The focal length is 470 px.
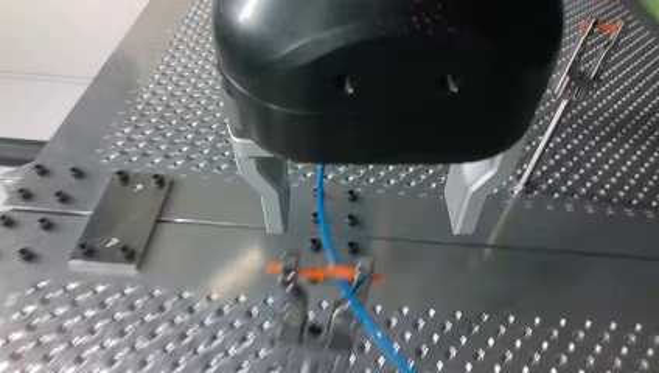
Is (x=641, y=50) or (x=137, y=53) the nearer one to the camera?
(x=137, y=53)

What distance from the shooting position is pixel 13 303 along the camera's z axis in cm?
32.3

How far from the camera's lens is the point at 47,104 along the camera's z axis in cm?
160.1

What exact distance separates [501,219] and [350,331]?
0.924 feet

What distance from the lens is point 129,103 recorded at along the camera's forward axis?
0.495 m

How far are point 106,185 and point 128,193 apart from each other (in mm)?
26

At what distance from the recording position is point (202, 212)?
0.398m

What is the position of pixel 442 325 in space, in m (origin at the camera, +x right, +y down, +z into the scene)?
(0.078, 0.090, 0.344)

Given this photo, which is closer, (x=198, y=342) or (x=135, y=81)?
(x=198, y=342)

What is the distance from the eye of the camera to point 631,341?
35.0 cm

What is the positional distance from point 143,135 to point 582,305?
0.415 m

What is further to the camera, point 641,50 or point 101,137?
point 641,50

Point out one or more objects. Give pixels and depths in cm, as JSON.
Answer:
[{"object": "clip", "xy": [342, 324], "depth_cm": 18.6}]

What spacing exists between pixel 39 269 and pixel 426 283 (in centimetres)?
28.8

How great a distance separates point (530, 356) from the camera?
33.4 cm

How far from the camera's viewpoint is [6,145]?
0.474 m

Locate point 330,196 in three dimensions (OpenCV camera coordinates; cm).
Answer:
(-0.4, -0.4, 42.6)

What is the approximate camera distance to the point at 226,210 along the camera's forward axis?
1.322ft
